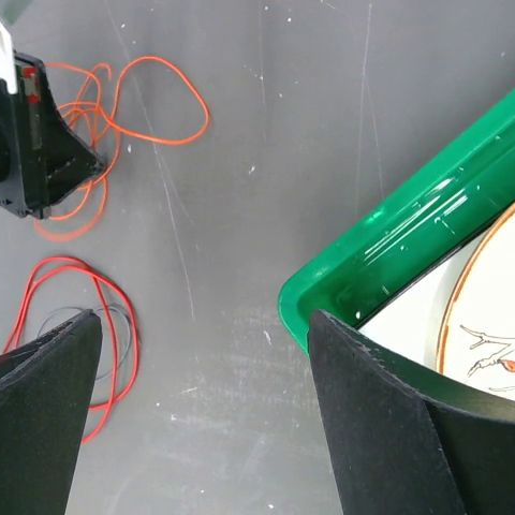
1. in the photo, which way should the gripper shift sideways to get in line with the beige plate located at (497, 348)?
right
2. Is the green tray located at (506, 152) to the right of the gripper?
yes
